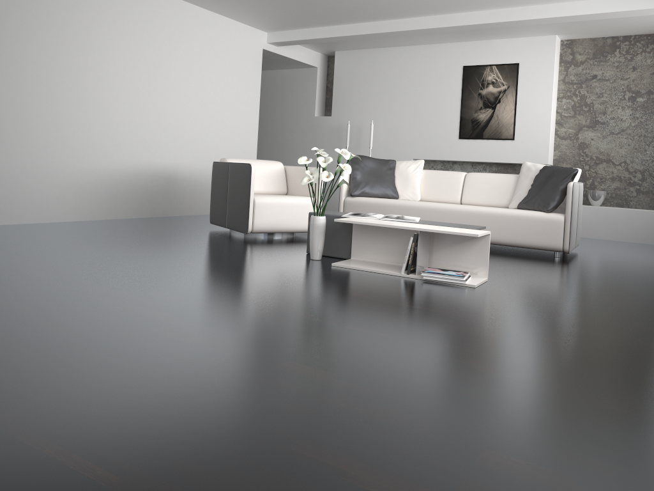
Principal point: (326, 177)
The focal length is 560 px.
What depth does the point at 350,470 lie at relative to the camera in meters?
1.20

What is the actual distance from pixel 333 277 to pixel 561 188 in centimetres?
255

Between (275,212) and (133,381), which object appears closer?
(133,381)

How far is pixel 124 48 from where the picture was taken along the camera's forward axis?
5.86 metres

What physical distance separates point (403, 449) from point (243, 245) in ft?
10.9

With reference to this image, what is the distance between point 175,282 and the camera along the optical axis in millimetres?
2970

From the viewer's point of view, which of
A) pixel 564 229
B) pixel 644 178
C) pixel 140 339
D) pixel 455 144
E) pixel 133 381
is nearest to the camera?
pixel 133 381

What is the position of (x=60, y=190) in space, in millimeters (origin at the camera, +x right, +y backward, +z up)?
(-2530, -5349, -122)

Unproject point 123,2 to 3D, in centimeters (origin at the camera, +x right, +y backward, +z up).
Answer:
(-210, -582, 182)

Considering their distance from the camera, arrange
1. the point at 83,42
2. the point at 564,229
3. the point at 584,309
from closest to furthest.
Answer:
the point at 584,309 < the point at 564,229 < the point at 83,42

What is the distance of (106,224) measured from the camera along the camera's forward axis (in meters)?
5.36

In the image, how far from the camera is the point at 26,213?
5.08 m

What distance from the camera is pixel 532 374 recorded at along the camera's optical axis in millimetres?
1877

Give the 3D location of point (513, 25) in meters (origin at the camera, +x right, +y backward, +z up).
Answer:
(2.07, -6.25, 1.69)

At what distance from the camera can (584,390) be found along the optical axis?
1.75 meters

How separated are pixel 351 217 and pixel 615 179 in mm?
4505

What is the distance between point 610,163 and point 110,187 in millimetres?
5882

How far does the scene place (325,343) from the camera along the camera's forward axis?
6.82ft

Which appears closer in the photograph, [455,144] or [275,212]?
[275,212]

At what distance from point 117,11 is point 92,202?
1.97 meters

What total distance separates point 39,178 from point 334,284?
339 centimetres

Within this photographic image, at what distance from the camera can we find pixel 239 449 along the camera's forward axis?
1.27 metres

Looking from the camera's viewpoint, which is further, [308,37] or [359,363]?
[308,37]
